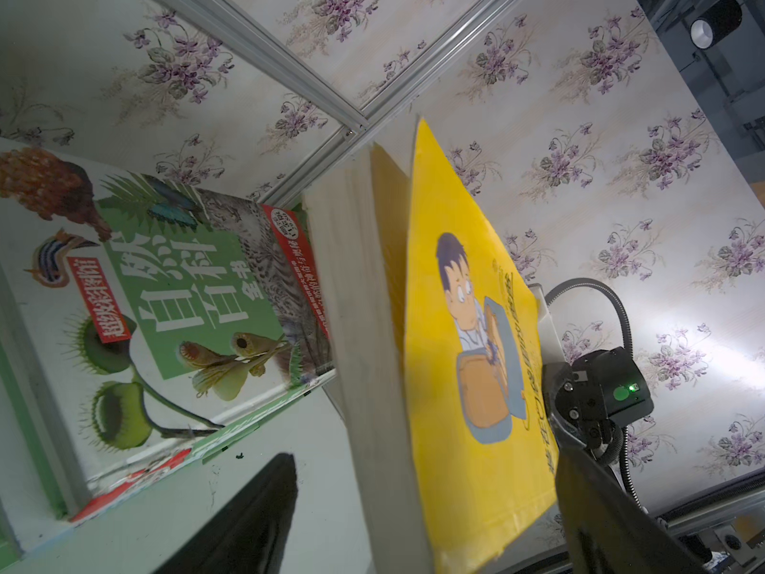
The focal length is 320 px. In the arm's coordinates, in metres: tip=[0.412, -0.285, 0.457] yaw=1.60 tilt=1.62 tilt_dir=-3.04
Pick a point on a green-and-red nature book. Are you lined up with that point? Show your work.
Green-and-red nature book: pixel (176, 297)
Where the gripper would land if it went straight down: (431, 465)
Gap right in the picture ≈ -0.098 m
Gap up in the picture ≈ 0.116 m
Picture right, in the arm's axes = (cos(yaw), sin(yaw)) = (cos(1.60), sin(1.60)) = (-0.029, 1.000)
Picture up, in the arm's axes = (-sin(yaw), cos(yaw)) = (-1.000, -0.029)
Move = gap right × picture right + gap up × picture up = -0.098 × (-0.029, 1.000) + 0.116 × (-1.000, -0.029) = (-0.113, -0.101) m
Goal = tip + move = (0.412, -0.285) + (-0.113, -0.101) = (0.299, -0.386) m
Length of the move = √((-0.113)² + (-0.101)²) = 0.152 m
Lined up (within 0.02 m)? 0.152 ≥ 0.02, so no
